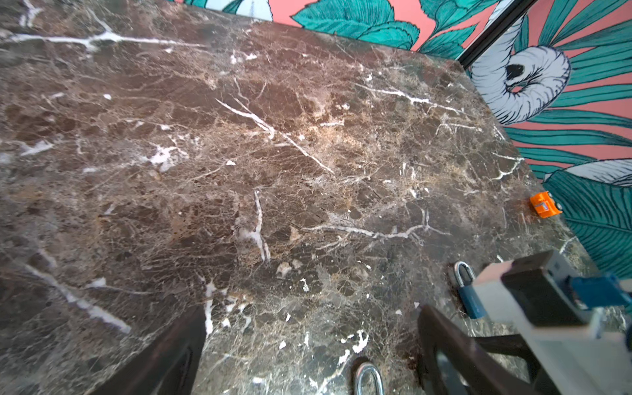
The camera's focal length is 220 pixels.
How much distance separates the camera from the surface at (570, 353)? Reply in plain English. Depth: 14.0cm.
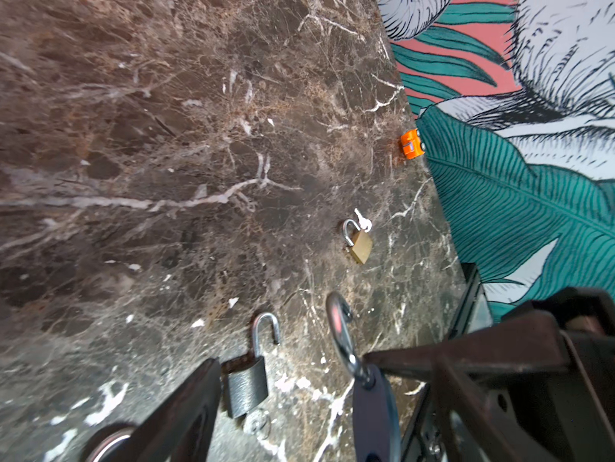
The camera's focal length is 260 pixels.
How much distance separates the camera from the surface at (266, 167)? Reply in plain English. Depth: 24.9cm.
